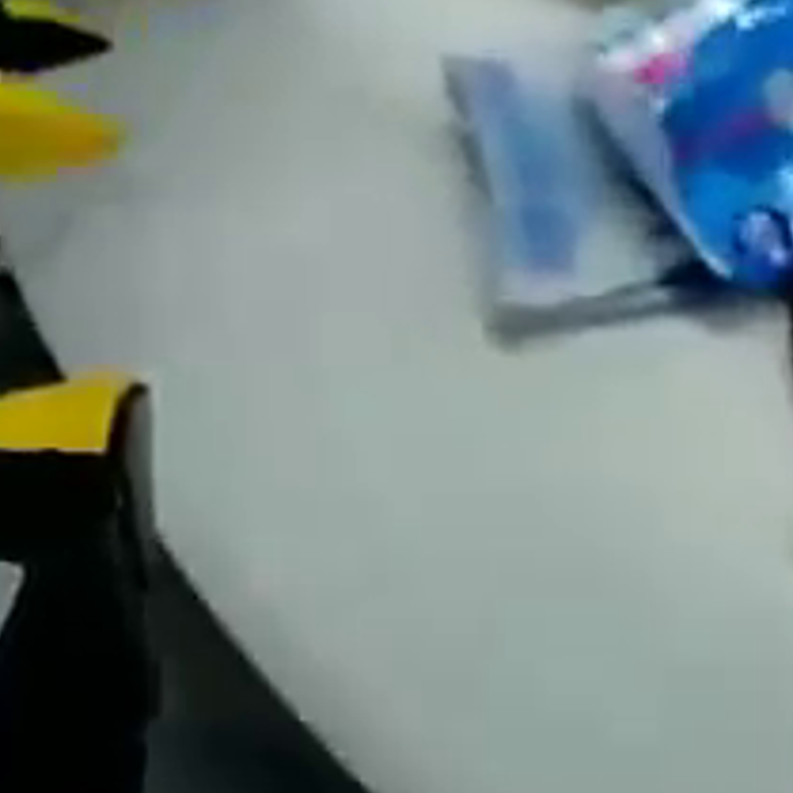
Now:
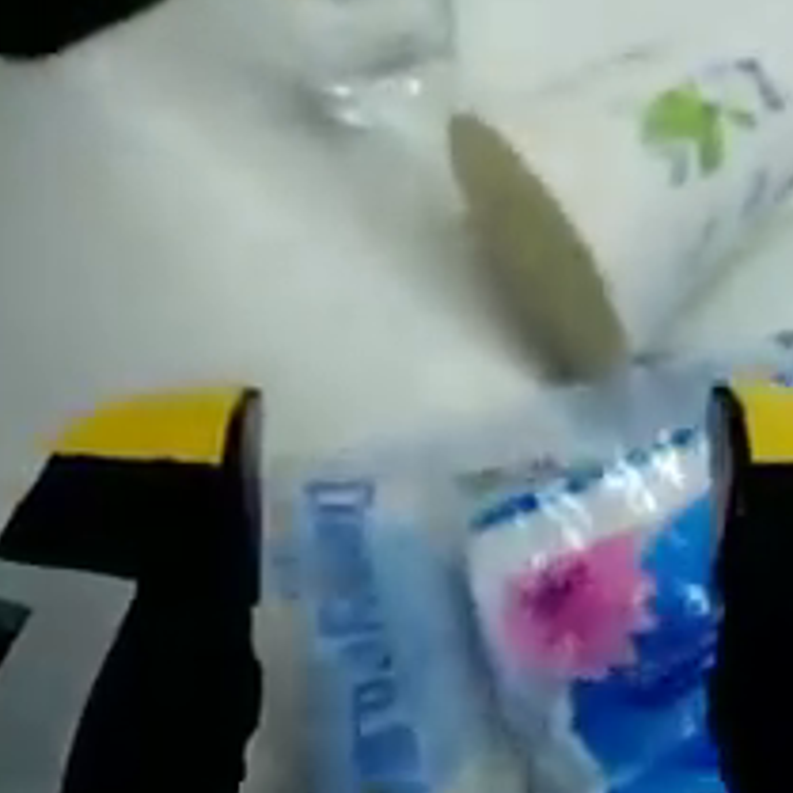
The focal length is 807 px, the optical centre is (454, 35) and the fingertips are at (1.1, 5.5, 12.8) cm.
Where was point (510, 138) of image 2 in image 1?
out of view
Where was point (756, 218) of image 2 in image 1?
out of view
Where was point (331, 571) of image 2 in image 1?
[491, 94]
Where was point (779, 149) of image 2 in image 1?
out of view
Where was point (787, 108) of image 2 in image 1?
out of view
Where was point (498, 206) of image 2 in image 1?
out of view
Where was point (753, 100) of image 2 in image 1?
out of view
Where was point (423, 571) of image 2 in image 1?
[554, 108]
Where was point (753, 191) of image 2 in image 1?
out of view
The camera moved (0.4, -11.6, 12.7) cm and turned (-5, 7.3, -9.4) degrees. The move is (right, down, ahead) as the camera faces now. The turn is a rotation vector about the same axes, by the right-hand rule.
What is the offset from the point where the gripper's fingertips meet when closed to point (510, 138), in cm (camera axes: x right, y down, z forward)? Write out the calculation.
Match in image 1: out of view, so can't triangulate
Depth ≈ 17.2 cm
Right of the camera = (x − centre x) × depth ÷ focal length = (510 − 454) × 17.2 ÷ 807 = 1.2 cm
Down from the camera = (y − centre y) × depth ÷ focal length = (138 − 35) × 17.2 ÷ 807 = 2.2 cm
From the fingertips = (right, down, depth) − fingertips = (1.2, 2.2, 17.2) − (1.1, 5.5, 12.8) = (0.1, -3.3, 4.4) cm
Is that point where the fingertips would close? no
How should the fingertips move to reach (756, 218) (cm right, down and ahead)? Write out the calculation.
Match in image 1: out of view, so can't triangulate
Depth ≈ 18.2 cm
Right of the camera ≈ 7.3 cm
Down from the camera ≈ 4.4 cm
From the fingertips = (right, down, depth) − fingertips = (7.3, 4.4, 18.2) − (1.1, 5.5, 12.8) = (6.2, -1.1, 5.4) cm
Is that point where the fingertips would close? no
